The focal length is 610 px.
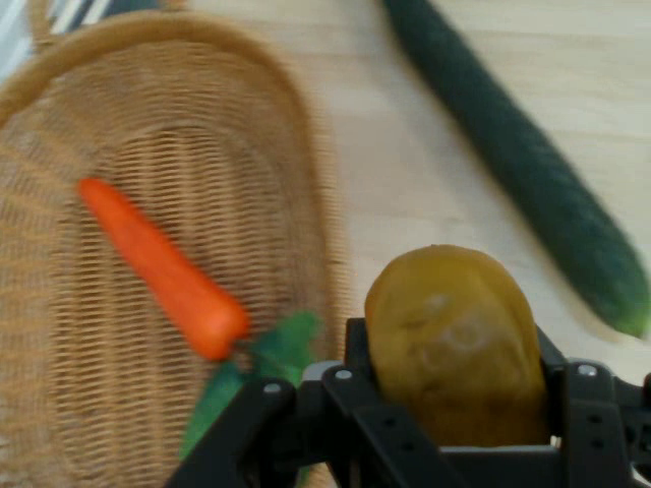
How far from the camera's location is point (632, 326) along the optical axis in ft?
1.109

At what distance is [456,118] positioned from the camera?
0.413 metres

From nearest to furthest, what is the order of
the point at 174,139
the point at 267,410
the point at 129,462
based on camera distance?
the point at 267,410, the point at 129,462, the point at 174,139

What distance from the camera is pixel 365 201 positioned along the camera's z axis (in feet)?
1.393

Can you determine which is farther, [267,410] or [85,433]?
[85,433]

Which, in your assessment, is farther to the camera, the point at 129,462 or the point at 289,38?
the point at 289,38

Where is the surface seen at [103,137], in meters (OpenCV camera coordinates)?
(-0.160, -0.076, 0.444)

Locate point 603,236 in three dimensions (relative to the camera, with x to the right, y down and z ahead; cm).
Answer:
(15.4, -0.4, 34.5)

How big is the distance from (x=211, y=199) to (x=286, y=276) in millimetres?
79

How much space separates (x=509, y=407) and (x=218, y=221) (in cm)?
30.5

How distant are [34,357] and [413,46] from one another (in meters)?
0.332

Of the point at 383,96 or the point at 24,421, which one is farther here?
the point at 383,96

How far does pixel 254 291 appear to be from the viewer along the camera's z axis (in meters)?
0.398

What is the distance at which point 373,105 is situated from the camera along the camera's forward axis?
17.55 inches

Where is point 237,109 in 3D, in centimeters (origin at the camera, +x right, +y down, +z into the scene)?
(-6.2, -9.4, 43.2)

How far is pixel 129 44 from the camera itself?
415 millimetres

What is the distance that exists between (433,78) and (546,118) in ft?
0.263

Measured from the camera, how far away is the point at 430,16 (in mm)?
421

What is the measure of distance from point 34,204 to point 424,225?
272 mm

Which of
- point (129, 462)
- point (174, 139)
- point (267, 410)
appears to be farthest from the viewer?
point (174, 139)

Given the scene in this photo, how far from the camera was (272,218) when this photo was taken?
16.18 inches

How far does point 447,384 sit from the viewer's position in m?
0.139

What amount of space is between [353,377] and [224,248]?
286 mm
